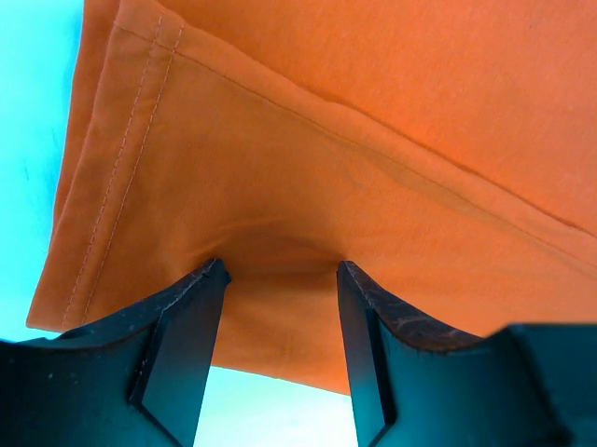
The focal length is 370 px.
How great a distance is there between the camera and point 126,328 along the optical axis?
0.262 ft

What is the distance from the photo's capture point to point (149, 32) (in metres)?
0.113

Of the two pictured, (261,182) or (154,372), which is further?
(261,182)

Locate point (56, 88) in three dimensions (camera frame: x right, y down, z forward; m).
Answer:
(-0.077, -0.045, 0.118)

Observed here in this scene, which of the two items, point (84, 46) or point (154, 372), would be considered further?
point (84, 46)

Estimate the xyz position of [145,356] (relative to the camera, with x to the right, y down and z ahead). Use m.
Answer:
(-0.030, 0.027, 0.075)

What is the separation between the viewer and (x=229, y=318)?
0.158 meters

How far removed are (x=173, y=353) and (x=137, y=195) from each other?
6.3 centimetres

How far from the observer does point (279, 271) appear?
155mm

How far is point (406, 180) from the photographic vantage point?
0.146m

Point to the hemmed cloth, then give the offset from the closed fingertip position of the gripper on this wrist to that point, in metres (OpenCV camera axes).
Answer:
(373, 122), offset (0.036, -0.056, -0.014)

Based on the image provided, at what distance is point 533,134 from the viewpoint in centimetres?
14.9

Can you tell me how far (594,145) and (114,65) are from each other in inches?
7.38

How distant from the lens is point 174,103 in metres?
0.125

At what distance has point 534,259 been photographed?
0.552 ft

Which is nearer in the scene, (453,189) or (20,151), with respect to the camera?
(20,151)

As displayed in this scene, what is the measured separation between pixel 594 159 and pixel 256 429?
0.665 feet
